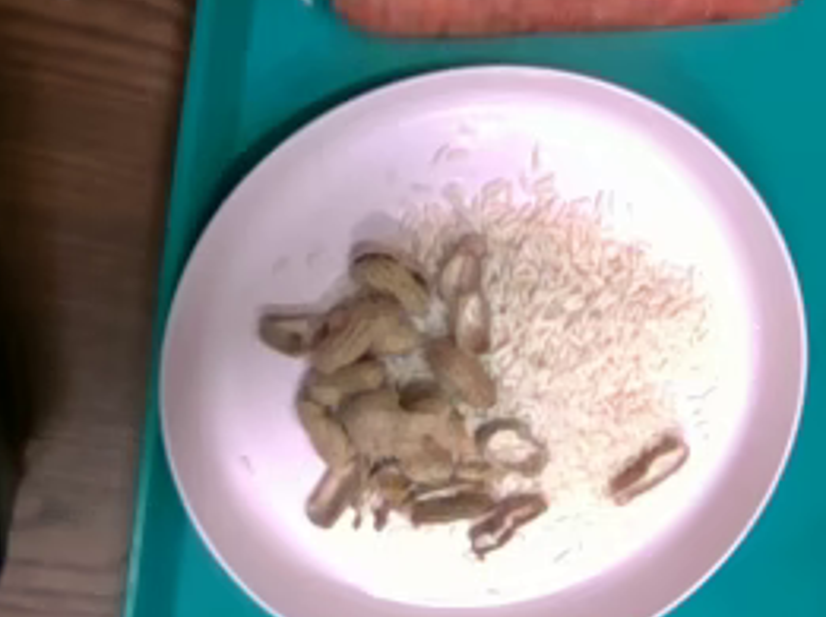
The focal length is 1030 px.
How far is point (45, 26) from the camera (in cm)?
27.4
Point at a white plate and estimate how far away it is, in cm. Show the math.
Location: (460, 128)
Endpoints: (162, 371), (805, 371)
Apparent span = 805 - 162 = 643 px
Real span ≈ 18.7 cm
Depth = focal length × real span / apparent span = 1030 × 18.7 / 643 = 30.0 cm
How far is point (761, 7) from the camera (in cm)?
28.1
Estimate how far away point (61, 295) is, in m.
0.294
